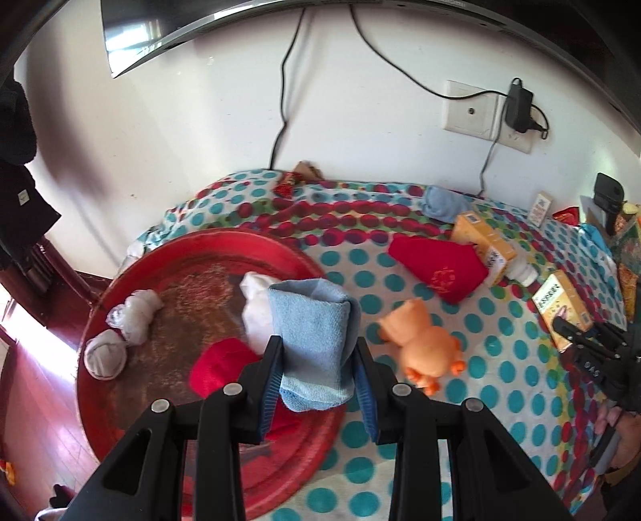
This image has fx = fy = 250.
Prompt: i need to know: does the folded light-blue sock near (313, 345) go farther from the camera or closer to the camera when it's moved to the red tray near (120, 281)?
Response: farther

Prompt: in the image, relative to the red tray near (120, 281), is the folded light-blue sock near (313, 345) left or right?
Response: right

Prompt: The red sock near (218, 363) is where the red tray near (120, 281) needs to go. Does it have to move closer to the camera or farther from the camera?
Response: closer

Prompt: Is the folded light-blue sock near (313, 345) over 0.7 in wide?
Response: yep

